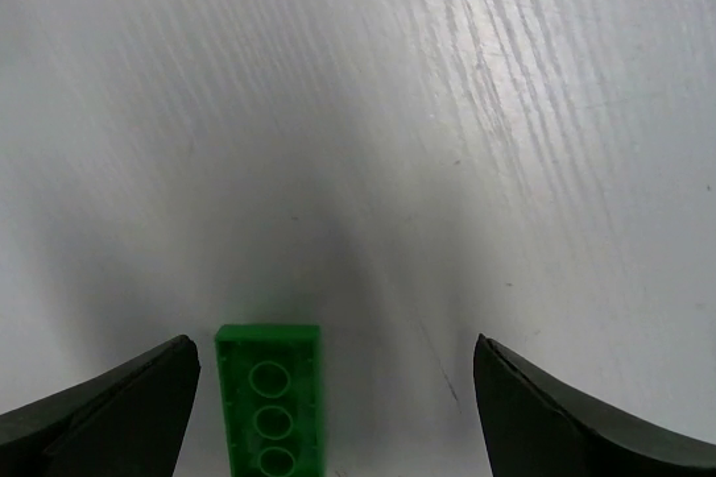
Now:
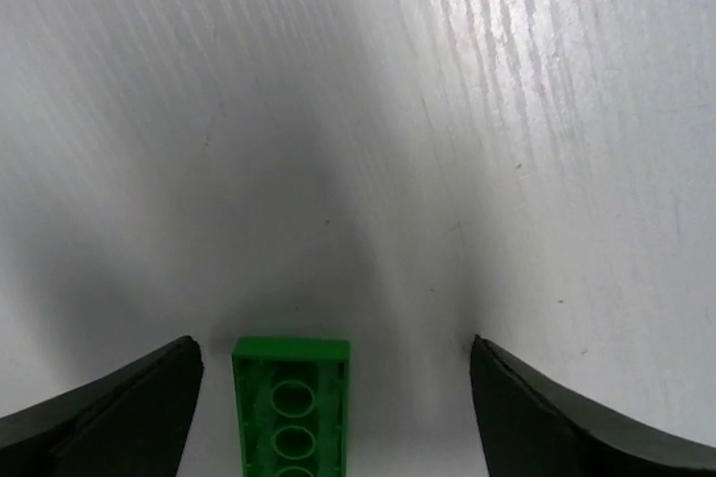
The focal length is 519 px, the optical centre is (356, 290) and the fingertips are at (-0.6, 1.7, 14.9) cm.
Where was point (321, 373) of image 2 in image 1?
[298, 358]
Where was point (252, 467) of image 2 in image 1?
[237, 447]
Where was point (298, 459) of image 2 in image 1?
[278, 439]
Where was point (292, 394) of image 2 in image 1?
[268, 375]
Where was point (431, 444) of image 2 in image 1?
[406, 429]
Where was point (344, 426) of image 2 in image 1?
[319, 406]
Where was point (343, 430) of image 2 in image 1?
[317, 409]
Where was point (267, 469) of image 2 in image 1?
[251, 451]
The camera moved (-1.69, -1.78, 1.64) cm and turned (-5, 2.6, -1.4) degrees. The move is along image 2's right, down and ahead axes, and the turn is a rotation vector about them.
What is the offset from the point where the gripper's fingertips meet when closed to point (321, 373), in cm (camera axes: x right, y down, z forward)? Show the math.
In image 1: (298, 358)
Lens distortion: small
With the camera's turn undone = (298, 358) rotated by (5, -2.6, 1.4) degrees = (273, 311)
Disparity in y = 311 − 373 = -62 px
Pixels from centre = 311 − 290 = 21 px
Depth = (focal length × move down − pixels from centre × move ahead) ÷ disparity = (519 × (-1.78) − 21 × 1.64) ÷ (-62) = (-923.82 − 34.44) ÷ (-62) = -958.26 ÷ (-62) = 15.5 cm
Right of the camera = (x − centre x) × depth ÷ focal length = (321 − 356) × 15.5 ÷ 519 = -1.0 cm
Down from the camera = (y − centre y) × depth ÷ focal length = (373 − 290) × 15.5 ÷ 519 = 2.5 cm
Offset = (right, down, depth) − fingertips = (-1.0, 2.5, 15.5) − (-0.6, 1.7, 14.9) = (-0.4, 0.8, 0.6) cm
Between the fingers? yes
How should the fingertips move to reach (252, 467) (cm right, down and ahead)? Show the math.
In image 1: (237, 447)
Lens distortion: small
With the camera's turn undone = (237, 447) rotated by (5, -2.6, 1.4) degrees = (212, 397)
Disparity in y = 397 − 467 = -70 px
Pixels from centre = 397 − 290 = 107 px
Depth = (focal length × move down − pixels from centre × move ahead) ÷ disparity = (519 × (-1.78) − 107 × 1.64) ÷ (-70) = (-923.82 − 175.48) ÷ (-70) = -1099.3 ÷ (-70) = 15.7 cm
Right of the camera = (x − centre x) × depth ÷ focal length = (252 − 356) × 15.7 ÷ 519 = -3.1 cm
Down from the camera = (y − centre y) × depth ÷ focal length = (467 − 290) × 15.7 ÷ 519 = 5.4 cm
Offset = (right, down, depth) − fingertips = (-3.1, 5.4, 15.7) − (-0.6, 1.7, 14.9) = (-2.5, 3.7, 0.8) cm
Between the fingers? no
